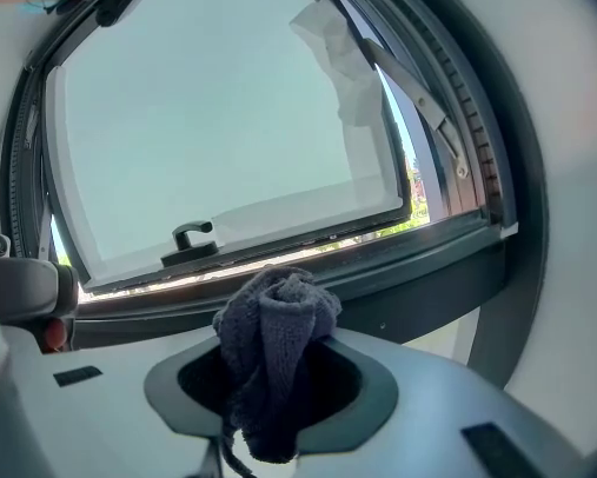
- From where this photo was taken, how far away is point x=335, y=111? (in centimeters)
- Approximately 27 cm.
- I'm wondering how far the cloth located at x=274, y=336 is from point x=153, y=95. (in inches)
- Straight line: 18 in.
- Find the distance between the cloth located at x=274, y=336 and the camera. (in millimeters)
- Around 70 mm.
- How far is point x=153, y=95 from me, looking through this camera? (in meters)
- The depth is 0.22 m.
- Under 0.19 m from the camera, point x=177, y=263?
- no
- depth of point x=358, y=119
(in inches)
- About 9 in from the camera.
